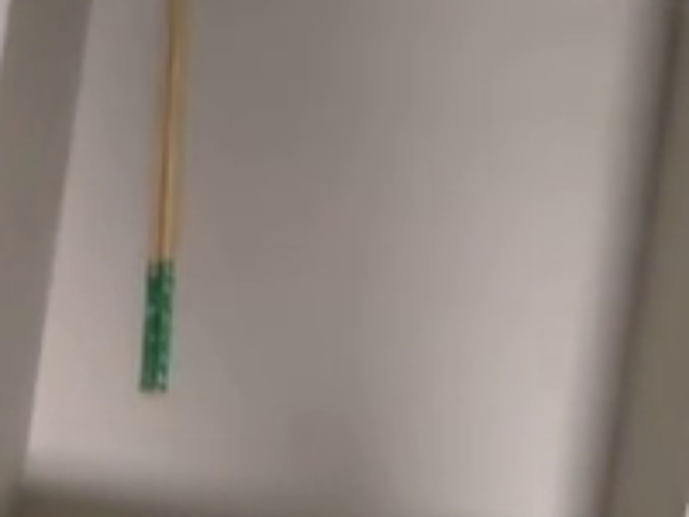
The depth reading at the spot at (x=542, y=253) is 61 centimeters.
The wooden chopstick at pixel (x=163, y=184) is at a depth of 62 centimeters.
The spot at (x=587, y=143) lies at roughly 61 centimeters from the camera.
